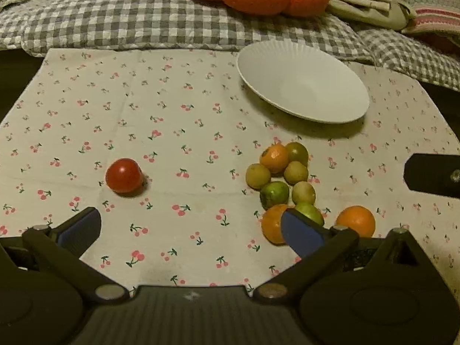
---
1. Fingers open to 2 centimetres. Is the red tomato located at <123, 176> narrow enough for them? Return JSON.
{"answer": false}
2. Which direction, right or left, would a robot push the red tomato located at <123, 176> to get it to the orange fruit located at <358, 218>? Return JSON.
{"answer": "right"}
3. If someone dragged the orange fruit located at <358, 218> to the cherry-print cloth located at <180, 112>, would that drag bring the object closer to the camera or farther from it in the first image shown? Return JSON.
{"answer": "farther"}
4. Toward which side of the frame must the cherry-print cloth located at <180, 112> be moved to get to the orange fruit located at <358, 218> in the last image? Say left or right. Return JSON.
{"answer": "right"}
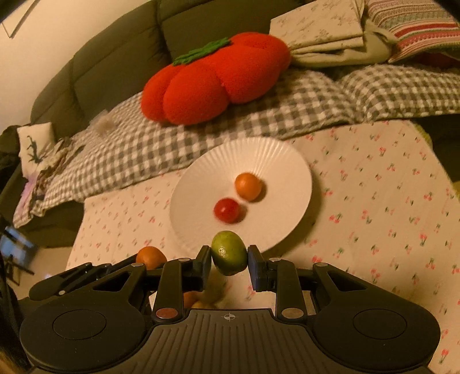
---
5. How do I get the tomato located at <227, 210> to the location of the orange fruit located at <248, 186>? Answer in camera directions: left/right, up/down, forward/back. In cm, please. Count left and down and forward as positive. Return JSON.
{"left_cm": -3.0, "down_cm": -3.3, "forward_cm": 0.6}
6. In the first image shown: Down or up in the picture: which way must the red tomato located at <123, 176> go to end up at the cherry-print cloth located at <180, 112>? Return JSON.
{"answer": "up"}
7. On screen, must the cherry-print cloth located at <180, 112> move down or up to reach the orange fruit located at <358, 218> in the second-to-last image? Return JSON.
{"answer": "down"}
